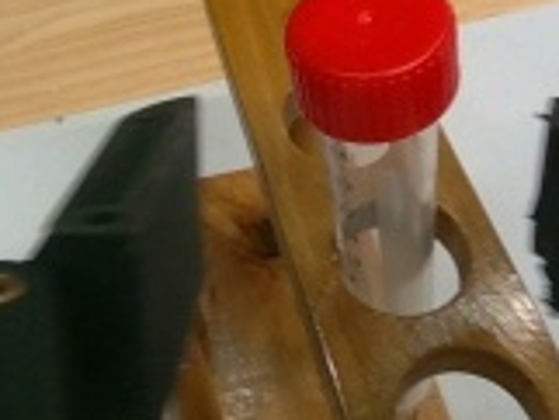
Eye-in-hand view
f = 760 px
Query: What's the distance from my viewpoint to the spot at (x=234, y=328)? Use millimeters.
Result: Estimated at 194mm.
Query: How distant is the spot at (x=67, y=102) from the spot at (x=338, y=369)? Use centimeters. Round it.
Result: 20cm or so.
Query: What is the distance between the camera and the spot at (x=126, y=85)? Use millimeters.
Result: About 284mm from the camera.
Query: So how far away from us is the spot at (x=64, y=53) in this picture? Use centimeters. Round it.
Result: Looks like 29cm.
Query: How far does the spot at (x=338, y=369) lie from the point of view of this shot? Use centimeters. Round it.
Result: The camera is 11cm from the spot at (x=338, y=369).
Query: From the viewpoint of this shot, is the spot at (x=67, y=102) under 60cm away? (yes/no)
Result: Yes.
